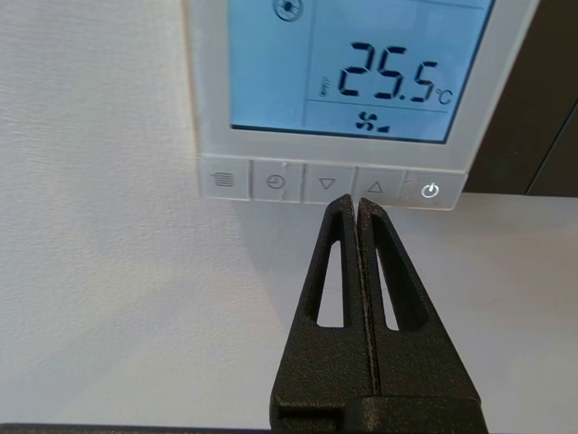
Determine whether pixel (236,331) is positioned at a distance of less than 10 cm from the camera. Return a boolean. false
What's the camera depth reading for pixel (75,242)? 15.7 cm
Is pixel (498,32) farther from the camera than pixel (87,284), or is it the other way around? pixel (87,284)
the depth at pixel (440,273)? 17.1 cm
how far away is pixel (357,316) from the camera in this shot 8.6 cm
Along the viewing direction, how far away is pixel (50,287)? 17.1 cm
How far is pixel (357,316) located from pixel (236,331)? 11.8 cm
